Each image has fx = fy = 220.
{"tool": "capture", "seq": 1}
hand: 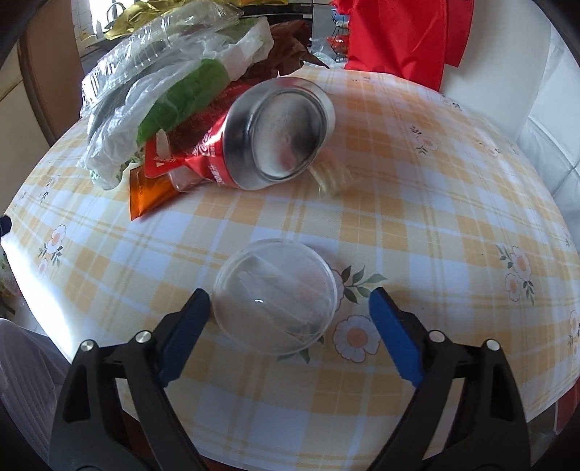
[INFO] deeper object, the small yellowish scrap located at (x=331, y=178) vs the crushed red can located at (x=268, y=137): The small yellowish scrap
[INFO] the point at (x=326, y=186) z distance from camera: 15.6 cm
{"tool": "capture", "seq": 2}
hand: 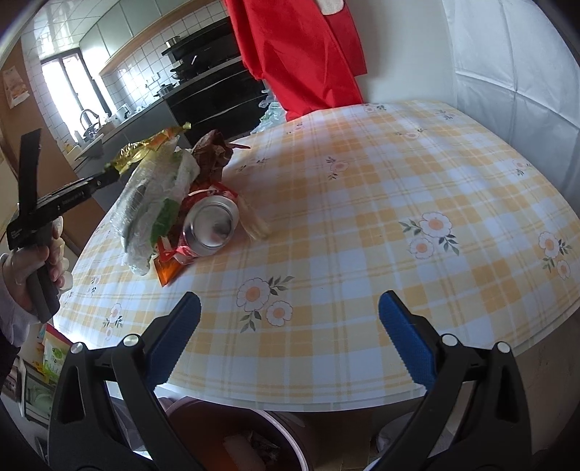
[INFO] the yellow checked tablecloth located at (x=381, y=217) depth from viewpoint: 24.2 cm
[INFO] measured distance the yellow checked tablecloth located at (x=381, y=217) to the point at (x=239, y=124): 198.8 cm
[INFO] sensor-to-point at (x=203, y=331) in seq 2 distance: 21.1 cm
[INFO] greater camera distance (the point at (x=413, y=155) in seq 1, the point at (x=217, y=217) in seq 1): The point at (x=413, y=155) in seq 1
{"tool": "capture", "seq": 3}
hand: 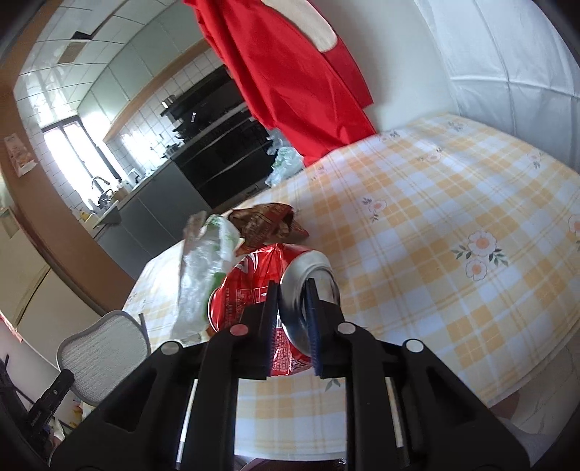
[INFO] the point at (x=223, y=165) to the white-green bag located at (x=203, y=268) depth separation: 173.7 cm
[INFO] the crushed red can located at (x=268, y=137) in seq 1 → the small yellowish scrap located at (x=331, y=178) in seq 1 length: 7.5 cm
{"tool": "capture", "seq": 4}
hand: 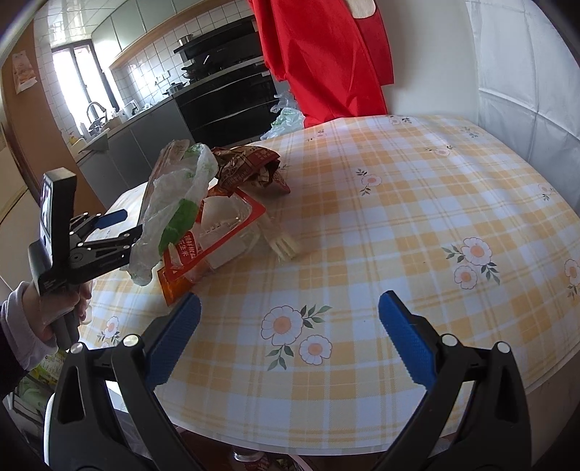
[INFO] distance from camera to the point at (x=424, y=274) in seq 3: 21.2 cm
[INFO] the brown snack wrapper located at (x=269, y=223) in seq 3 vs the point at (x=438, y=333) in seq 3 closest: The point at (x=438, y=333) in seq 3
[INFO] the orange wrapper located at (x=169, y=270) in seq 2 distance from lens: 28.0 cm
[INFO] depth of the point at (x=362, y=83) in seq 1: 33.5 cm
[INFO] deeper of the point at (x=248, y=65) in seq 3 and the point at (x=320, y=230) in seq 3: The point at (x=248, y=65) in seq 3
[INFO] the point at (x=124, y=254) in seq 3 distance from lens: 130.2 cm
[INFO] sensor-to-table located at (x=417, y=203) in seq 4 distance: 24.7 cm
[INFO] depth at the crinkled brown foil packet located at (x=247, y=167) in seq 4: 27.0 cm
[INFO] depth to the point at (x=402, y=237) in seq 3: 26.6 cm
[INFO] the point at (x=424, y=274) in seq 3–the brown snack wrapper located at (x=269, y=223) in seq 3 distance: 21.4 cm
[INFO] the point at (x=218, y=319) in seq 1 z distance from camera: 11.3 cm
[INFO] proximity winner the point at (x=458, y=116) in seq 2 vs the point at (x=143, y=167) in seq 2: The point at (x=143, y=167) in seq 2
